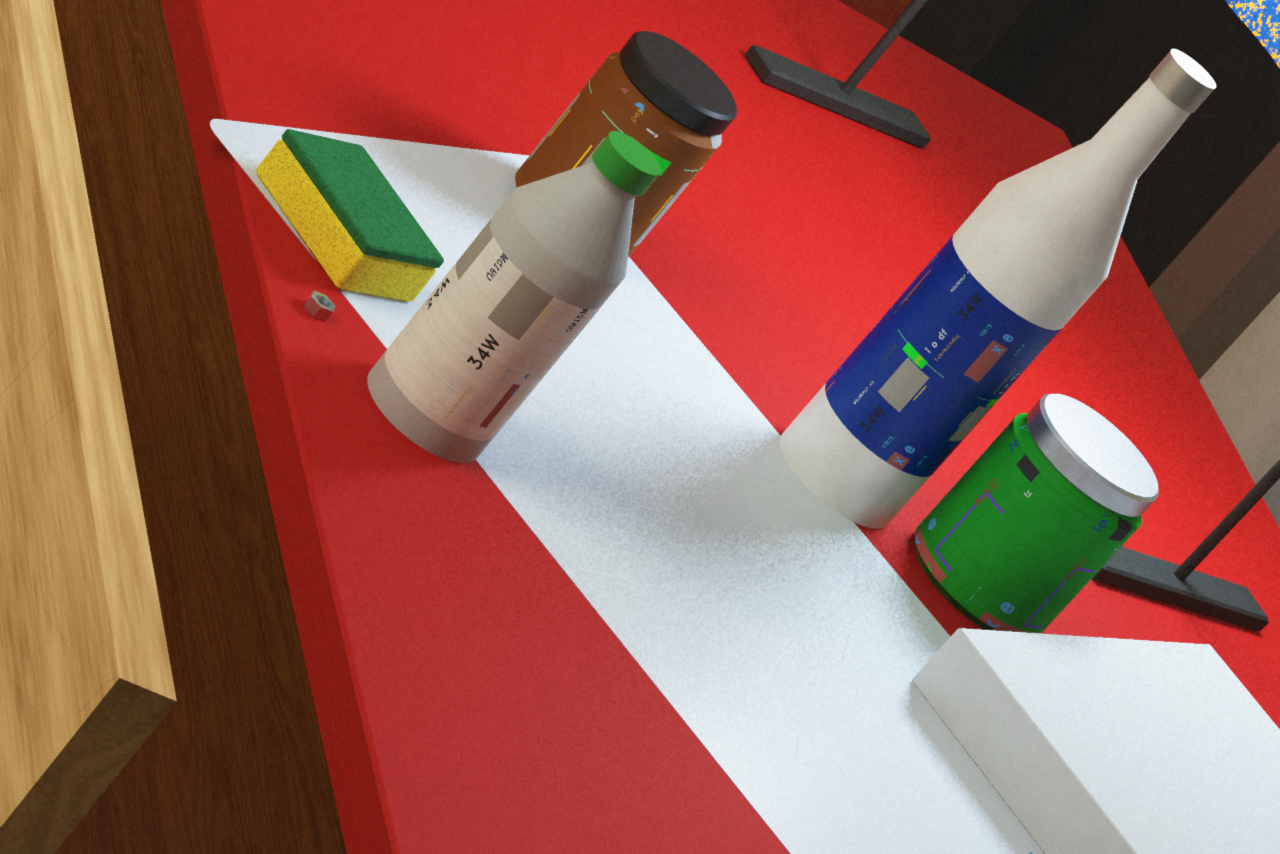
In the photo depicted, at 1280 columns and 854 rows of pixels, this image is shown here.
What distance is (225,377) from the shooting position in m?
3.425

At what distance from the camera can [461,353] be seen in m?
1.804

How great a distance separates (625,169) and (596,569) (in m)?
0.199

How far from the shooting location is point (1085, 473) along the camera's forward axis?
2.041 meters

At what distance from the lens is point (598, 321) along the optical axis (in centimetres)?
207.1

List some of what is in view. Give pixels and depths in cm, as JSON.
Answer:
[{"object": "bottle", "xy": [982, 310], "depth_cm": 202.5}]

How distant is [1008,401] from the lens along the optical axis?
7.806 ft

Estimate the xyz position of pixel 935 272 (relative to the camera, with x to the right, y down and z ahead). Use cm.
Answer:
(15.6, -8.1, 204.5)

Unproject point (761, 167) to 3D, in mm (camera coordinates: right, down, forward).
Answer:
(76, -162, 2415)

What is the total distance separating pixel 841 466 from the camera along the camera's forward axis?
2.070 metres

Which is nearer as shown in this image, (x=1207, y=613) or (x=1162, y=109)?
(x=1162, y=109)

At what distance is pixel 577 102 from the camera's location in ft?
6.910

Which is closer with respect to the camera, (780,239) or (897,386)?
(897,386)

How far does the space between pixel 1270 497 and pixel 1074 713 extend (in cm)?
180.3

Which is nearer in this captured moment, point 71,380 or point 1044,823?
point 71,380

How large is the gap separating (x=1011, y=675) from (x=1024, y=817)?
0.074 metres

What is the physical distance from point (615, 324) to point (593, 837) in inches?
19.23

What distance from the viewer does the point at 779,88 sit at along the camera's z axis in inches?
100.22
